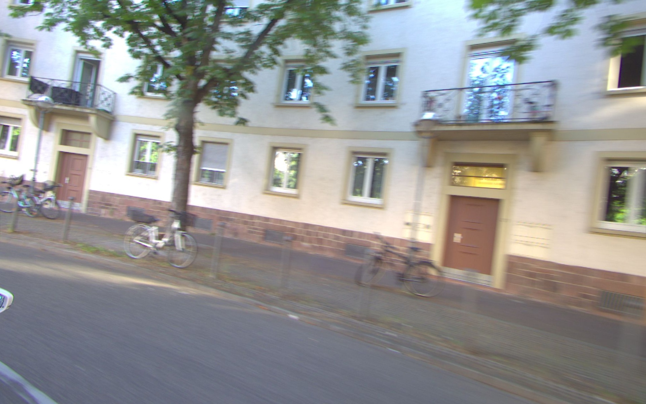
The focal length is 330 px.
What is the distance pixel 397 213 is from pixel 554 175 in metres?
3.95

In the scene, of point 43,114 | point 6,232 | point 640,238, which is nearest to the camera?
point 640,238

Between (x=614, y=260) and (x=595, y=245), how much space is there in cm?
44

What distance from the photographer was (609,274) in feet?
23.7

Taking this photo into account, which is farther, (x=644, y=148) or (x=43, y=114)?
(x=43, y=114)

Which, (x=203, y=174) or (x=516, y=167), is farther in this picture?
(x=203, y=174)

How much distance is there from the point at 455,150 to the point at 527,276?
3.58 metres

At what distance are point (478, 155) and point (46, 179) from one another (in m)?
16.2

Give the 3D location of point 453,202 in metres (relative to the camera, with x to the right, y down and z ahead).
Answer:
(3.64, -0.22, 9.38)

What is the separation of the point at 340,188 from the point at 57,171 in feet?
39.2

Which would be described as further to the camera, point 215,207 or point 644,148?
point 215,207

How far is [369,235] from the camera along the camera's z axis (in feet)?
33.3

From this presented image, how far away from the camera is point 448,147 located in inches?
367

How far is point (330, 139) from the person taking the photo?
35.8 ft

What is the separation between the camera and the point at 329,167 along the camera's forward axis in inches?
430

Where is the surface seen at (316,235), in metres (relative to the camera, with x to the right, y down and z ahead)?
(-0.25, 0.78, 10.89)

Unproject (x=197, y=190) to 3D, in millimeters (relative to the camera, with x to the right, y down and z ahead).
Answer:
(-4818, -769, 12589)

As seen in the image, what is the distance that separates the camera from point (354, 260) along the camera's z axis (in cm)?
1030

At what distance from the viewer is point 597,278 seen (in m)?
7.32

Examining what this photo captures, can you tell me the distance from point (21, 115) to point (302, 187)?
40.6ft

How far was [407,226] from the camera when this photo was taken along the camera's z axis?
971 centimetres

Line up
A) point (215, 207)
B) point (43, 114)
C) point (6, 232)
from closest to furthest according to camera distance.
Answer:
point (6, 232) → point (215, 207) → point (43, 114)

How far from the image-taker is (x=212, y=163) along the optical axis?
12.6 m
